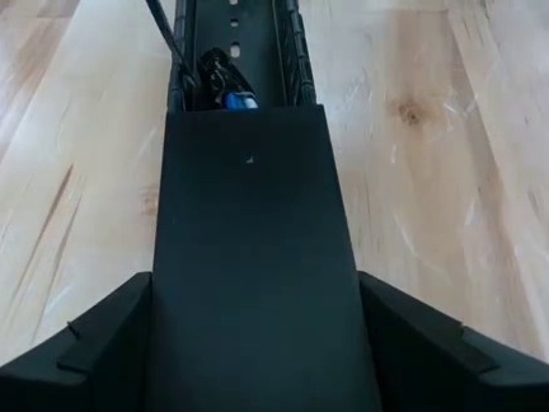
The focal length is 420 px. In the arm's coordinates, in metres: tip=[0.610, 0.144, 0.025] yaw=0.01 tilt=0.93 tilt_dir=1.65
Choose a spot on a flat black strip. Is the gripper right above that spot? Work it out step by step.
Flat black strip: at (250, 254)
Where the gripper would land: (256, 299)
Gap right in the picture ≈ -0.001 m
Gap up in the picture ≈ 0.007 m
Picture right, in the arm's axes = (cos(yaw), sin(yaw)) = (cos(0.01), sin(0.01)) = (1.000, 0.010)
Picture up, in the arm's axes = (-sin(yaw), cos(yaw)) = (-0.010, 1.000)
Move = gap right × picture right + gap up × picture up = -0.001 × (1.000, 0.010) + 0.007 × (-0.010, 1.000) = (-0.001, 0.007) m
New position = tip + move = (0.610, 0.144) + (-0.001, 0.007) = (0.609, 0.151) m
Distance to move = √((-0.001)² + 0.007²) = 0.007 m
Lined up (within 0.02 m)? 0.007 < 0.02, so yes
